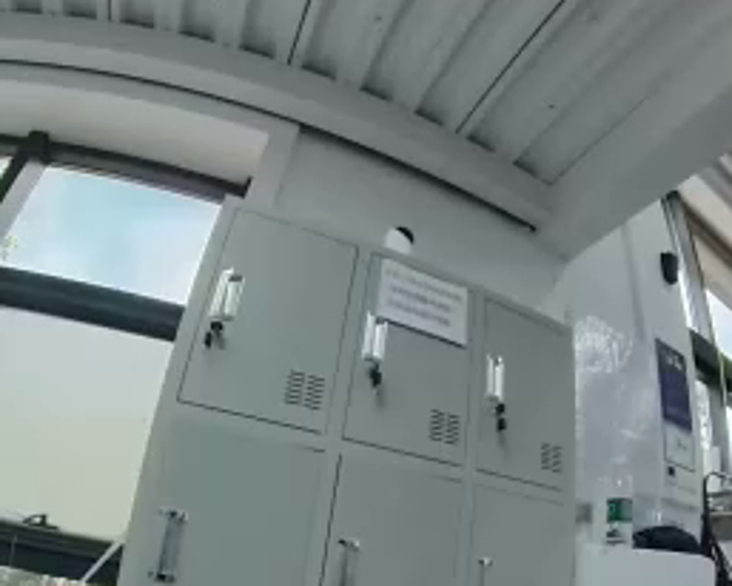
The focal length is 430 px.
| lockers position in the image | (346, 490) |
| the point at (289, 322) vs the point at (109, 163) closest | the point at (289, 322) |
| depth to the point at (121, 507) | 117 centimetres |
